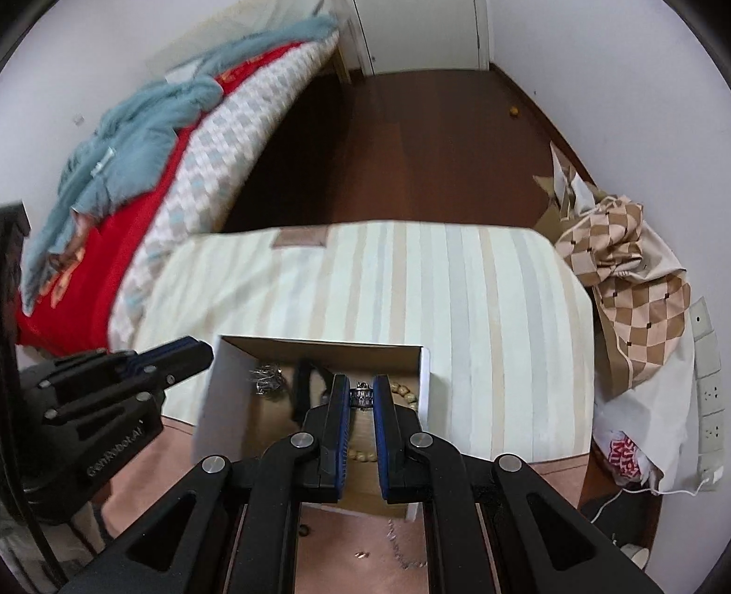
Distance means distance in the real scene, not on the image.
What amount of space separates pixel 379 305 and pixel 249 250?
0.20 metres

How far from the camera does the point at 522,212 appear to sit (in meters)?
0.87

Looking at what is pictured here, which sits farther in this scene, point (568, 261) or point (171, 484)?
point (568, 261)

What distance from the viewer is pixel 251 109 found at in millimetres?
639

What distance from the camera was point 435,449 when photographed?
0.237 ft

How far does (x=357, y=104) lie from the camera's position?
4.717ft

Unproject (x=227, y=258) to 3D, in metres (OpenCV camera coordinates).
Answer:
(-0.195, -0.056, 0.372)

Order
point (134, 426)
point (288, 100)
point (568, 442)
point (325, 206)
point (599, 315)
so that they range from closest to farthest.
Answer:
1. point (134, 426)
2. point (568, 442)
3. point (599, 315)
4. point (288, 100)
5. point (325, 206)

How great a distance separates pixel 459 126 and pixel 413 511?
146.1 cm

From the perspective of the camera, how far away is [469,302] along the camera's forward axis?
0.27 m

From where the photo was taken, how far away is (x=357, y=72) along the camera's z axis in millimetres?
1677

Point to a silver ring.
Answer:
(361, 394)

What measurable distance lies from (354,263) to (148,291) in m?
0.35

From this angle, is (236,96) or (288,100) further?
(288,100)

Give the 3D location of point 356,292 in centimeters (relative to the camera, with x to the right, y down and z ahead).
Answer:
(-0.9, -0.5, 30.5)

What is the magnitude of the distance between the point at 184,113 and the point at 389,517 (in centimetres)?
90.4

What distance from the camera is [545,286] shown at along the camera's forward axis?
0.26 metres

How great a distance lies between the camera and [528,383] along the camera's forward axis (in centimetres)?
22.4
